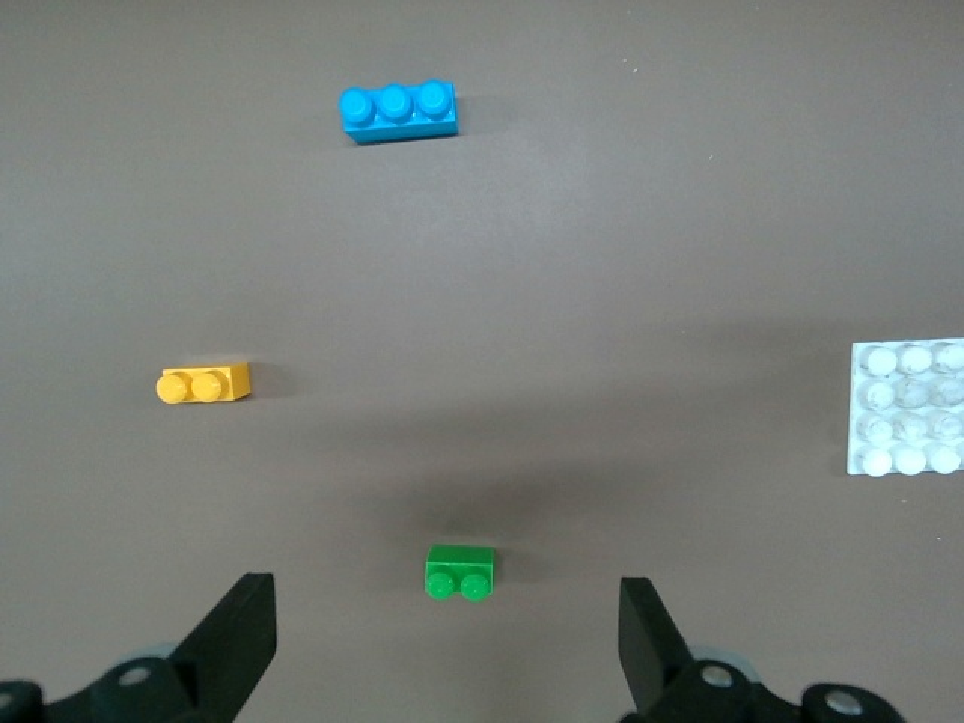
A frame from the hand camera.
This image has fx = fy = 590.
Input: Putting the yellow block located at [196, 383] and the green two-stud brick located at [457, 568] in a lunchbox without changing their sideways order in the image, on which side does the green two-stud brick located at [457, 568] end up: left or right?
Output: right
Input: Tracing a straight line with your finger from the yellow block located at [196, 383] toward the green two-stud brick located at [457, 568], do you move right or left?
Output: right
